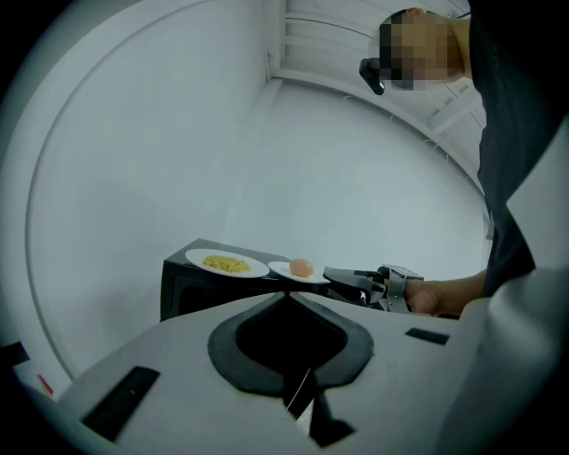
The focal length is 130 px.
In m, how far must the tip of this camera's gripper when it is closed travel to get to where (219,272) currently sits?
0.12

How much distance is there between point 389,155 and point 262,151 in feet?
4.08

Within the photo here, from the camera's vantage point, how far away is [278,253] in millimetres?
961

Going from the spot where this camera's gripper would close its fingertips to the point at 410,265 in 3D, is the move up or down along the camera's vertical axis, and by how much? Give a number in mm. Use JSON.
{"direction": "down", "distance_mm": 320}

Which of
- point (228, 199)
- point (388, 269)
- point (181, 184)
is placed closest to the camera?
point (388, 269)

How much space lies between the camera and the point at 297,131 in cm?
104.5

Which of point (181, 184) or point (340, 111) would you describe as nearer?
point (181, 184)

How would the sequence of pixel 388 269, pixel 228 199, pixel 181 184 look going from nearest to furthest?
pixel 388 269 < pixel 181 184 < pixel 228 199

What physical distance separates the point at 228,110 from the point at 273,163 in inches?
20.48

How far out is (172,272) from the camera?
0.520 ft

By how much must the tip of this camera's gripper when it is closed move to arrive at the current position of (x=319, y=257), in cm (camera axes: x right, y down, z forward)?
(23.5, 17.7, 85.9)

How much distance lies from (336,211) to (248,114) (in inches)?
45.85

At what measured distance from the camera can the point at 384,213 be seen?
101.7 cm

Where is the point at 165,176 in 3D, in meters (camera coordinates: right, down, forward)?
(-0.543, -0.225, 0.461)

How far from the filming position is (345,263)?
3.190 ft

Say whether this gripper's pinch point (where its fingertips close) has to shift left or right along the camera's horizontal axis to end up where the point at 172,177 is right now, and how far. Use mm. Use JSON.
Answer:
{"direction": "left", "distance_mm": 548}

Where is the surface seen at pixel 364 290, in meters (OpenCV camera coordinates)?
(0.140, 0.115, 0.207)

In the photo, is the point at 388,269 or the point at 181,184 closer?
the point at 388,269

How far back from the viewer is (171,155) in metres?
0.45

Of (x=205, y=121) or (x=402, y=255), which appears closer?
(x=205, y=121)

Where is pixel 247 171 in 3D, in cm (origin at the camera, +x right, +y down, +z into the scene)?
(-31.1, -43.2, 99.7)

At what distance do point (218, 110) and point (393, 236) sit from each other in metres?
1.64

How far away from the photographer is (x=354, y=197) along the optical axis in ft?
3.33

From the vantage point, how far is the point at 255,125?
3.333 feet

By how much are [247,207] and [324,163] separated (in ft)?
2.33

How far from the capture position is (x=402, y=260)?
3.251ft

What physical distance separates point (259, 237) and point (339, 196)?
69.5 cm
